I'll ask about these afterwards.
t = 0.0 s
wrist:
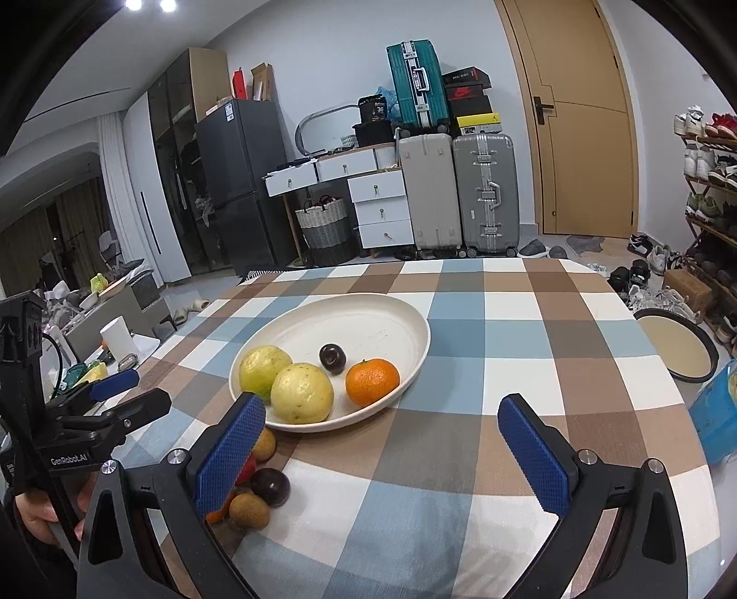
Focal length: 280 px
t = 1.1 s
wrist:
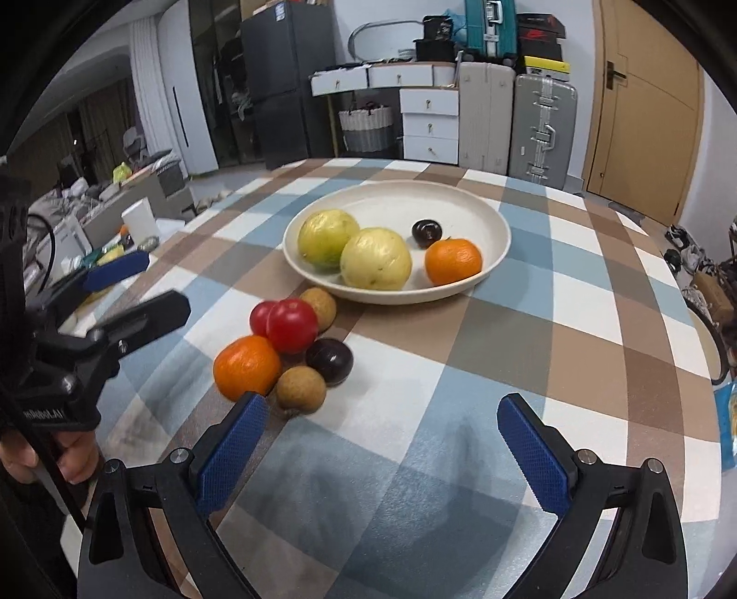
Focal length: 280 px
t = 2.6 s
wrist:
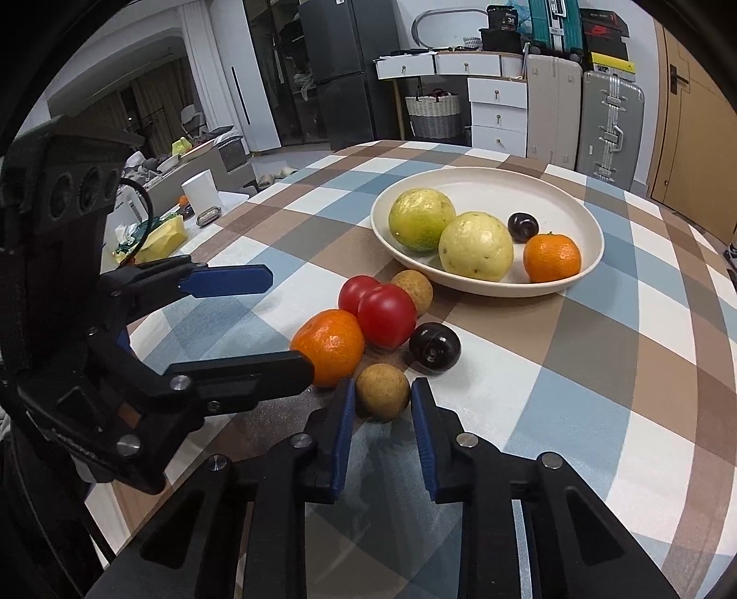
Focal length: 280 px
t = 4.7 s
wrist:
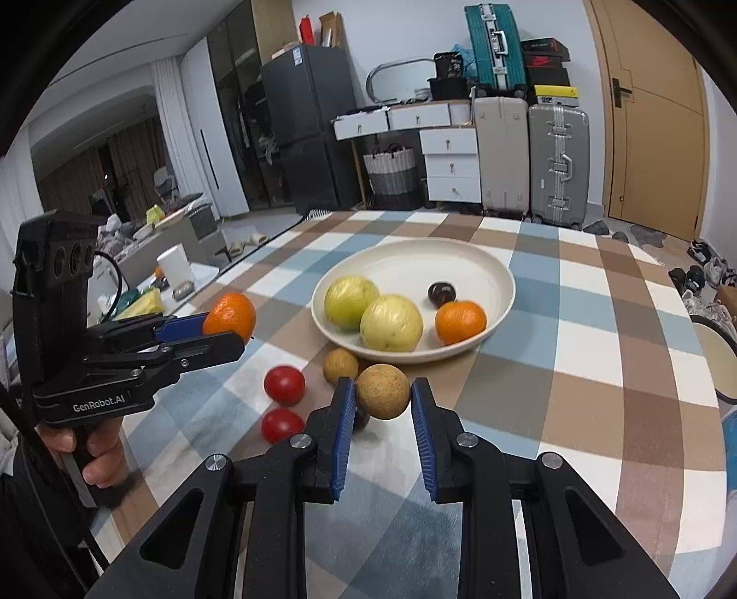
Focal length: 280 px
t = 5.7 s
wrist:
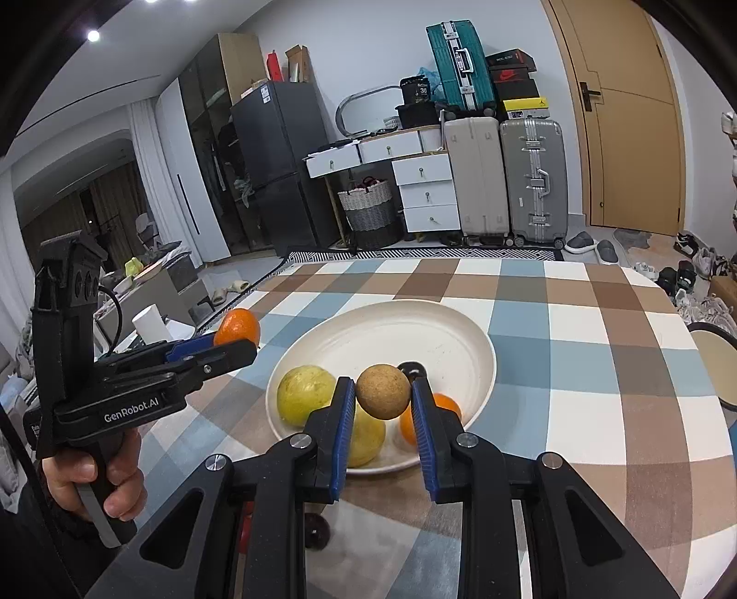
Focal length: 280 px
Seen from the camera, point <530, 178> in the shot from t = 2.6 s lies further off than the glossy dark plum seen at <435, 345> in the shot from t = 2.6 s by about 10 centimeters.
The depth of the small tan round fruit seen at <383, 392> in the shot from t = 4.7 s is 12 centimeters.
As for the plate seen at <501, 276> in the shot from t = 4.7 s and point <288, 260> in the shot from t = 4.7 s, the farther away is point <288, 260> in the shot from t = 4.7 s.
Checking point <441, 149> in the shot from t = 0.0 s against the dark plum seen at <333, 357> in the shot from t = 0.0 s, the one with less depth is the dark plum seen at <333, 357> in the shot from t = 0.0 s.
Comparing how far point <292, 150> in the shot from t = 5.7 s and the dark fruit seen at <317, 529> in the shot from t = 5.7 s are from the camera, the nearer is the dark fruit seen at <317, 529> in the shot from t = 5.7 s.
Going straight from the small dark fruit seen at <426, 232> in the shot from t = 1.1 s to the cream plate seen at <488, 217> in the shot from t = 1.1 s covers 7 centimeters.
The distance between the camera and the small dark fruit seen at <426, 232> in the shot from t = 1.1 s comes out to 22 centimeters.
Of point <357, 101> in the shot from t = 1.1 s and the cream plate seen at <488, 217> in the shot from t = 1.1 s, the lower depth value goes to the cream plate seen at <488, 217> in the shot from t = 1.1 s.
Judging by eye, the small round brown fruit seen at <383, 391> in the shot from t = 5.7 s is 11 centimeters from the camera.
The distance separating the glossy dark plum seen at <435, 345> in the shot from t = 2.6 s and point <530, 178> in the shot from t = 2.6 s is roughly 23 centimeters.
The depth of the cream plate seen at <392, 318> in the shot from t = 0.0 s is 31 centimeters.
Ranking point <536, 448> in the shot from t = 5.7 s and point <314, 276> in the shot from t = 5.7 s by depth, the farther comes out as point <314, 276> in the shot from t = 5.7 s.
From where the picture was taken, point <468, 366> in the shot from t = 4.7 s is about 21 centimeters away.
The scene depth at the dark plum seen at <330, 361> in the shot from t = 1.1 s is 15 centimeters.
